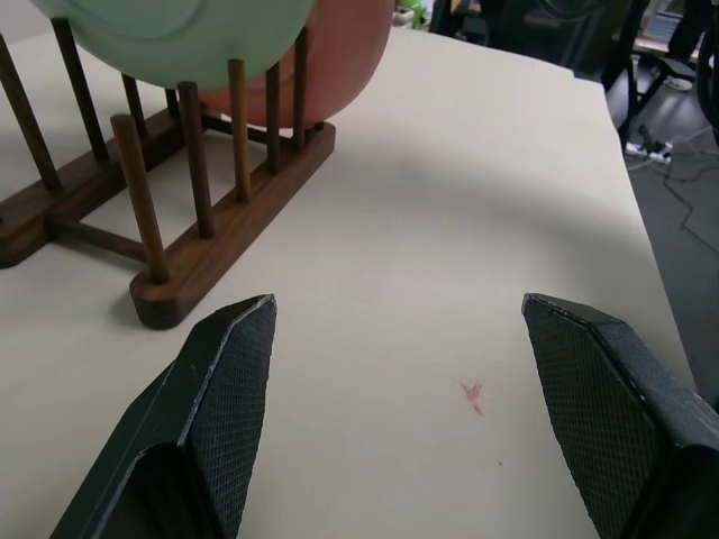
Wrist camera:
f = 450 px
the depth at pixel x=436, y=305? 23.5 centimeters
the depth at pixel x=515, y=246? 28.4 centimeters
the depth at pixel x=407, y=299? 23.6 centimeters
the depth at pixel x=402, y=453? 17.1 centimeters
